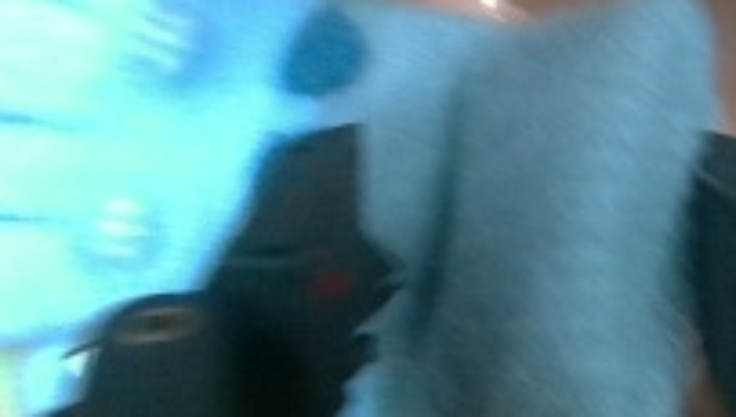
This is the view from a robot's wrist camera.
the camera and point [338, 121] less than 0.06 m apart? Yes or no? No.
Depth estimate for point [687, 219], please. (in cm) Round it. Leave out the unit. 9
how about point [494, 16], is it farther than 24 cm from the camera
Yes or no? No.
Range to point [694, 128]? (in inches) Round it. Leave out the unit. 4
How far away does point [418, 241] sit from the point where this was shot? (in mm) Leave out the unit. 92
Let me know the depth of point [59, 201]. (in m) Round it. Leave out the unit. 0.11
